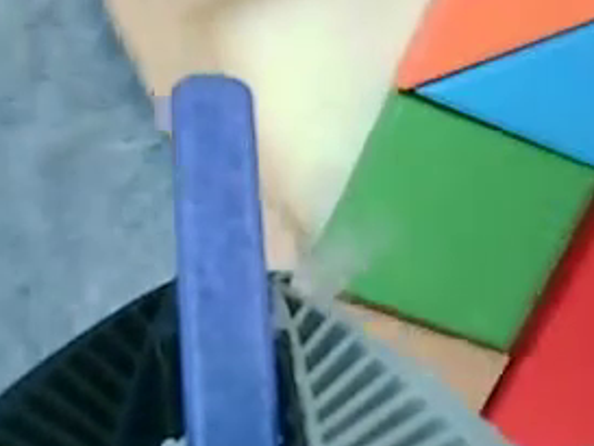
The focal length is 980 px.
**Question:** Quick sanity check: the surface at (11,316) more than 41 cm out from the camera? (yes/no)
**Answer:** no

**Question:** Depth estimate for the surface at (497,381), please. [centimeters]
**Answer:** 17.7 cm

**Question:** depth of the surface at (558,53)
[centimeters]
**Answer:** 14.8 cm

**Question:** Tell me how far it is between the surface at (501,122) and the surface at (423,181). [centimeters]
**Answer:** 1.5 cm

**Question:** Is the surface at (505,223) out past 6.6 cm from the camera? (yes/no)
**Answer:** yes

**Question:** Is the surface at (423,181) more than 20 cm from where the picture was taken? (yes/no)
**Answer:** no

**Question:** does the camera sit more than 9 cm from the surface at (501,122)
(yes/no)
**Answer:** yes

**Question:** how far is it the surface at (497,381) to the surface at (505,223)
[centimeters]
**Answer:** 3.3 cm

